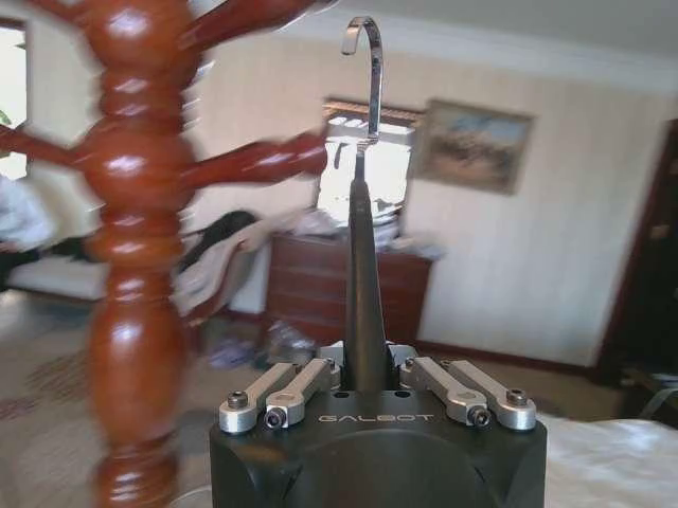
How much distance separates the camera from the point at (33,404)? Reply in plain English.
The point at (33,404) has a depth from the camera of 6.8ft.
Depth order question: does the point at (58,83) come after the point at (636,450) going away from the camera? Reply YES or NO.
YES
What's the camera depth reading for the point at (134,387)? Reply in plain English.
Judging by eye, the point at (134,387) is 1.1ft from the camera.
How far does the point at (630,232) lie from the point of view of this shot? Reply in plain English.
The photo places the point at (630,232) at a depth of 10.8ft.
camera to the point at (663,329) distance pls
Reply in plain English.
From where the picture was taken, the point at (663,329) is about 10.4ft away.
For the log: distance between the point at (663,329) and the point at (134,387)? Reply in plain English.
The real-world distance between the point at (663,329) and the point at (134,387) is approximately 12.8ft.
